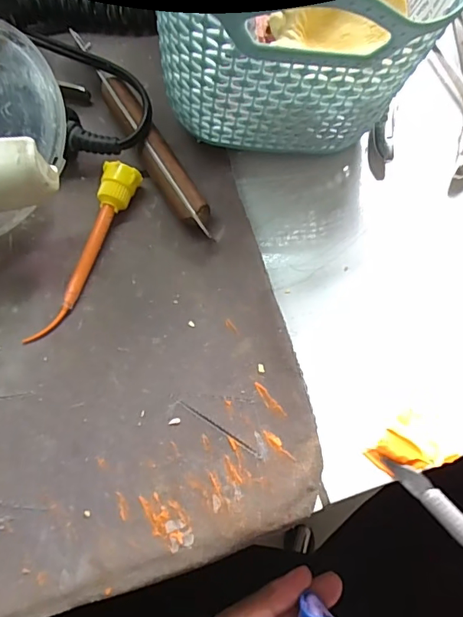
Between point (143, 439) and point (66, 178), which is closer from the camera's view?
point (143, 439)

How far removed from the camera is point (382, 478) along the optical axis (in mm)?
183

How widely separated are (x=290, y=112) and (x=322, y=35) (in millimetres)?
44

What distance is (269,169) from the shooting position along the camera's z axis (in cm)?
23.6

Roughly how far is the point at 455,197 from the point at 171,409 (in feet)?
0.56

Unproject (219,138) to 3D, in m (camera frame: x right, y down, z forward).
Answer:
(-0.005, -0.079, 0.216)

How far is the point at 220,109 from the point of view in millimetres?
196

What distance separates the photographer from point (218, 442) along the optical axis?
183 mm

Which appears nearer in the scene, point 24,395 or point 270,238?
point 24,395

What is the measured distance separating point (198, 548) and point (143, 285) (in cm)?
10.9

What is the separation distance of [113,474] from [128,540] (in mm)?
24

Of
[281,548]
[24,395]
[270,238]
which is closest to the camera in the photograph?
[24,395]

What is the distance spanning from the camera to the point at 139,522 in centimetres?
17.3

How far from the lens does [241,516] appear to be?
175 mm

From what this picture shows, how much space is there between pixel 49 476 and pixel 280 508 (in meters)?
0.09

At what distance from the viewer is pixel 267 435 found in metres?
0.18

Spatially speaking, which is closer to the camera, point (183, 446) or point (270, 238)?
point (183, 446)

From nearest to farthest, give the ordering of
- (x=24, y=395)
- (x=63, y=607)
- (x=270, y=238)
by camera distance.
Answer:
1. (x=63, y=607)
2. (x=24, y=395)
3. (x=270, y=238)

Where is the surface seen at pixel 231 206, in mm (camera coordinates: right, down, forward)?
(0, -48, 218)

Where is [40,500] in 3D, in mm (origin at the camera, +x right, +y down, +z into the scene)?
(-72, 72, 174)

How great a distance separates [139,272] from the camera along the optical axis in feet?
0.69

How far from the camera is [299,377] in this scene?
19.0 cm

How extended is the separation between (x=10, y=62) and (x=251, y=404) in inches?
7.28
